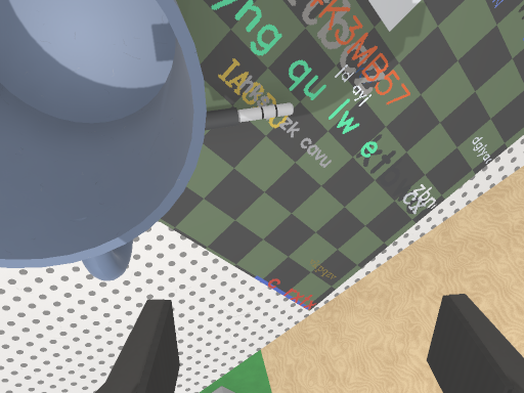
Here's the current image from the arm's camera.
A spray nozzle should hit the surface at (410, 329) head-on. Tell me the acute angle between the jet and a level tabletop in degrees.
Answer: approximately 0 deg
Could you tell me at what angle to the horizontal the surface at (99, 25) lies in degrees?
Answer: approximately 0 deg
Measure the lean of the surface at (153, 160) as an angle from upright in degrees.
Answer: approximately 0 deg
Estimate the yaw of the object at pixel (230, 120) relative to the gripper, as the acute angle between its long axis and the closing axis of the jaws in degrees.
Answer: approximately 4 deg
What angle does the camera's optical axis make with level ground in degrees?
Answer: approximately 55 deg
